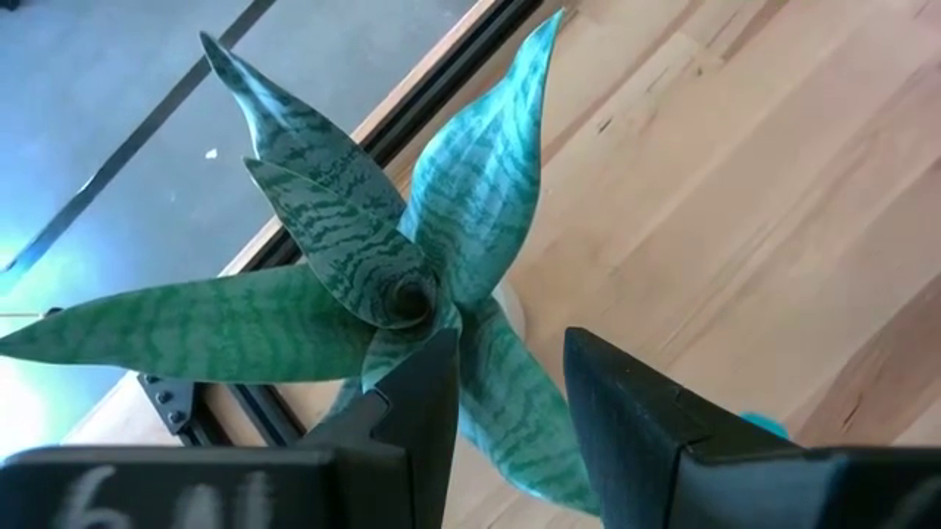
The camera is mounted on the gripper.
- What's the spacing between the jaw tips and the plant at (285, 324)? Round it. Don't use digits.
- thirteen centimetres
